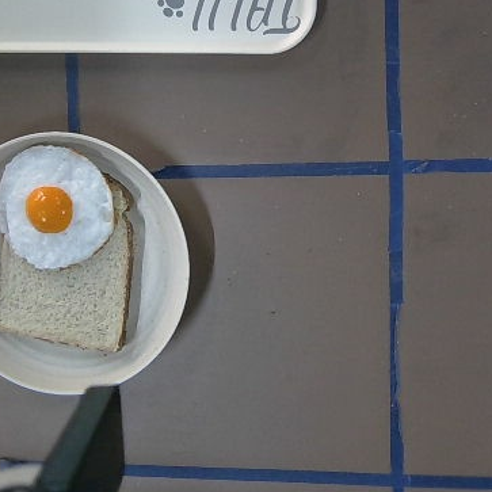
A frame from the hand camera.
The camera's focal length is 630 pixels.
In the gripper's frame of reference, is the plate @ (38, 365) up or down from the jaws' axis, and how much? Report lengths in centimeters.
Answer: down 12.9
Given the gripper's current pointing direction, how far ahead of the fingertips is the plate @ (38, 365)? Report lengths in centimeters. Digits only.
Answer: 31.2
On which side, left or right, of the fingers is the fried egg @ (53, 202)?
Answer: left
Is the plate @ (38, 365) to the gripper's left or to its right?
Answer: left
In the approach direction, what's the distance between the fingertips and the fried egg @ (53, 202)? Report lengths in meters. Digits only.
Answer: 0.299
